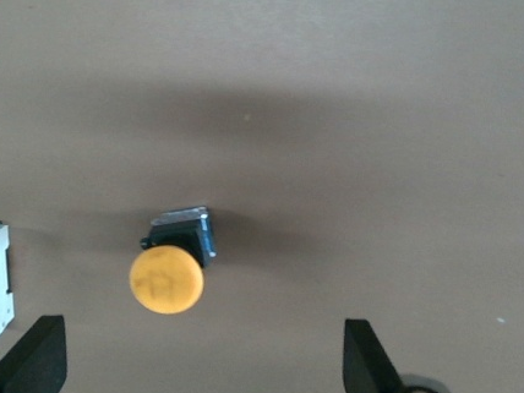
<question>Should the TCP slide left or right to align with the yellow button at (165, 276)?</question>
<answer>Pretty sure it's left.</answer>
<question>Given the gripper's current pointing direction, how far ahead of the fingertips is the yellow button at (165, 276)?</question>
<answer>About 8.4 cm along the axis.</answer>
